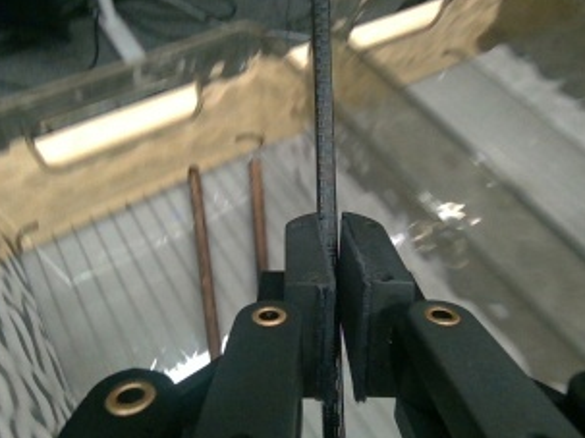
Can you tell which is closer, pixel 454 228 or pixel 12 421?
pixel 12 421

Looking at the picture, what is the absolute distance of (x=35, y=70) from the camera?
49.90 inches

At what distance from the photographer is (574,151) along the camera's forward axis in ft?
0.913

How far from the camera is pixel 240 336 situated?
2.55 inches

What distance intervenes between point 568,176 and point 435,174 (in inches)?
5.32

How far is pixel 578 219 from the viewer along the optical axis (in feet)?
0.814

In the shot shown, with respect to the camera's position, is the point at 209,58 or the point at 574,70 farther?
the point at 574,70

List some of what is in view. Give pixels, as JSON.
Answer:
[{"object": "single black chopstick", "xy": [327, 134]}]

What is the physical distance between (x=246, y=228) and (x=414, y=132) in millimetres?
100

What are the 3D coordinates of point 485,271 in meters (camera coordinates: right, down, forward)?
(0.073, 0.020, 0.158)

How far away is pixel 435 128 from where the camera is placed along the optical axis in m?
0.185

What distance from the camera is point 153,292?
0.678ft

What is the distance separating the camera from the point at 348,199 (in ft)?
0.690

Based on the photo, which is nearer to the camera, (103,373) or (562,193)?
(103,373)

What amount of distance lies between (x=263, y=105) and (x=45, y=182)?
0.398 ft

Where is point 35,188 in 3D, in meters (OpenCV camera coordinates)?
(-0.126, -0.015, 0.204)

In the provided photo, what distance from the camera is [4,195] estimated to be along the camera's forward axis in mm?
198

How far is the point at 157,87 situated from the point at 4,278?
0.109m
